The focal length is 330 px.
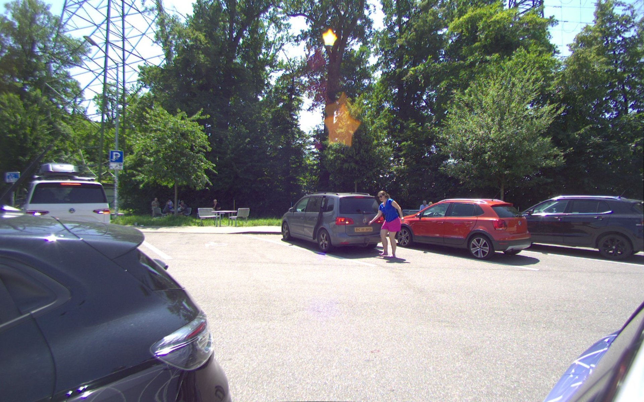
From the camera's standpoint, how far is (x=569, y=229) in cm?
918

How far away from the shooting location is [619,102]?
2305cm

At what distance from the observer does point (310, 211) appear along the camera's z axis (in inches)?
394

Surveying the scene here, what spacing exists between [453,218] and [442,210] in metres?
1.15

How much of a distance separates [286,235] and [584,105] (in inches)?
861

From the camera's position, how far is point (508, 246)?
7.92 meters

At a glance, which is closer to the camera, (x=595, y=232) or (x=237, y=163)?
(x=595, y=232)

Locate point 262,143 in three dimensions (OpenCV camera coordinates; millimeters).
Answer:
(-4690, -4435, 28405)

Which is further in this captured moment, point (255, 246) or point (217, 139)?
point (217, 139)

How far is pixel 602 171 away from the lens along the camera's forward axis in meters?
19.3

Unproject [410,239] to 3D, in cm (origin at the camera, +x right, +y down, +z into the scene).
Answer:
(283, 125, 1014)

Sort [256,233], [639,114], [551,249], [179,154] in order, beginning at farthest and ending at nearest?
1. [639,114]
2. [179,154]
3. [256,233]
4. [551,249]

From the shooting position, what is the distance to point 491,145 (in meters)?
17.8

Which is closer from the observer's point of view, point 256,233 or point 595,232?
point 595,232

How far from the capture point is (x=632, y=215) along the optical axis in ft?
27.1

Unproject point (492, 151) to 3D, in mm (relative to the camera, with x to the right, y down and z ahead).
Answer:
(8529, -2157, 16197)

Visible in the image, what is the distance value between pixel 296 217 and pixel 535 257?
6671 mm

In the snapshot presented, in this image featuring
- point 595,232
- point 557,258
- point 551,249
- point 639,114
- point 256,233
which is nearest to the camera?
point 557,258

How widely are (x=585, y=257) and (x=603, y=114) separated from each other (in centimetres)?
1963

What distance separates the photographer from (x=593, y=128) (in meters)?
21.1

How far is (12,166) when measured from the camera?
1040 inches

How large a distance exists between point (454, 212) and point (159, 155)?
56.5 ft

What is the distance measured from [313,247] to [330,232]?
1.27 m
